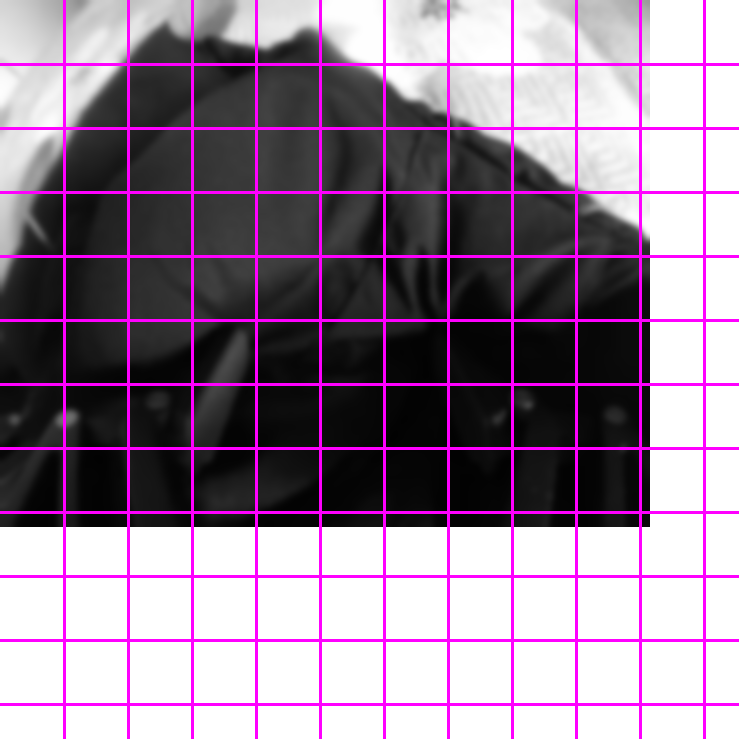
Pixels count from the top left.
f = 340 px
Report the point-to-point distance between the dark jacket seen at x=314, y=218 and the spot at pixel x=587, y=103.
235 millimeters
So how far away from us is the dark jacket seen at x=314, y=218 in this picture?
130 millimeters
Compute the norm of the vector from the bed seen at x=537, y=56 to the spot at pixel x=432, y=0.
117 millimeters
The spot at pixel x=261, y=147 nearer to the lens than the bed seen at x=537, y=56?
yes
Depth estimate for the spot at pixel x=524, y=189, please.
130 millimeters
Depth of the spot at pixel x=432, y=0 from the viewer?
244 millimeters
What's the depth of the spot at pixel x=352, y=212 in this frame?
131 millimeters
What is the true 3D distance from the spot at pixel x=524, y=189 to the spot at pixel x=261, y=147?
114 millimeters
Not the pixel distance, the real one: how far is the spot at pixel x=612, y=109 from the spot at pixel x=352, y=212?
241 millimeters
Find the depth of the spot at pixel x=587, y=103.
184 millimeters
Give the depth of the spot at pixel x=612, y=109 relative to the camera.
178 millimeters
